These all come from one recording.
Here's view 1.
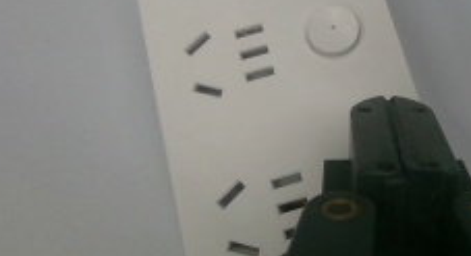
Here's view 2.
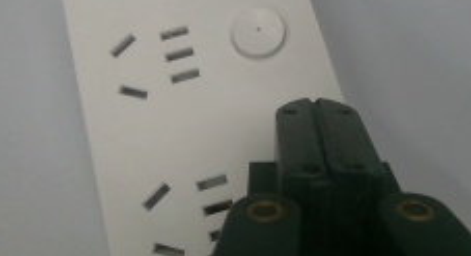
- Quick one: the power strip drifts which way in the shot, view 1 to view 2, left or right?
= left
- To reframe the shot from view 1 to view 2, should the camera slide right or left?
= right
